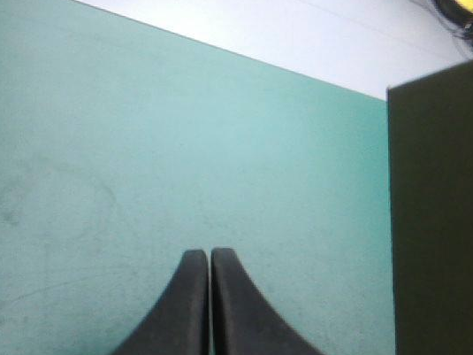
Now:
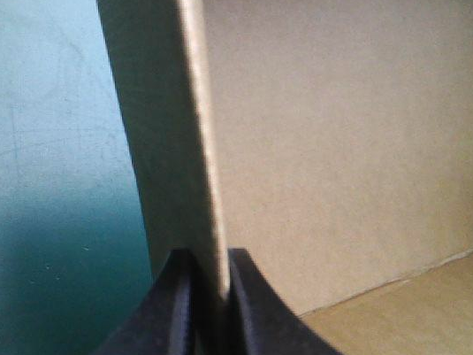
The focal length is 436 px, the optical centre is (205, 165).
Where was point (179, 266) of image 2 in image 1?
on the gripper
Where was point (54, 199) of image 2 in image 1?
[75, 340]
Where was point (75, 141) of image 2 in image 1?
[101, 279]
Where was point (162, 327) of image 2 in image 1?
on the gripper
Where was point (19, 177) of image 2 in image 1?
[45, 317]
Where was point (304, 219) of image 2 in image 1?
out of view
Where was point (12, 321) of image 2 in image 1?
out of view
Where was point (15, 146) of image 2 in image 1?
[45, 285]
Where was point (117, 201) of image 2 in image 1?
hidden
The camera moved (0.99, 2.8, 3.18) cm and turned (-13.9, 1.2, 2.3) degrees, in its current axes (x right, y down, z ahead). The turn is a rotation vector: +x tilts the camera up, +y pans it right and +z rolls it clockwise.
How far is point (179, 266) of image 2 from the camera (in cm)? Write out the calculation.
Match in image 1: it moves with the camera, so can't triangulate
Depth by eye ≈ 10.4 cm
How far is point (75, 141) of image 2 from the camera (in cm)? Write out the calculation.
Match in image 1: (101, 279)
Lens distortion: small
With the camera's turn undone = (101, 279) rotated by (13.9, -1.2, -2.3) degrees = (97, 175)
Shift in y = 175 − 141 = 34 px
Pixels from centre = 175 − 165 = 10 px
Depth = (focal length × move down − pixels from centre × move ahead) / shift = (436 × 2.8 − 10 × 3.18) / 34 = (1220.8 − 31.8) / 34 = 1189 / 34 = 35.0 cm
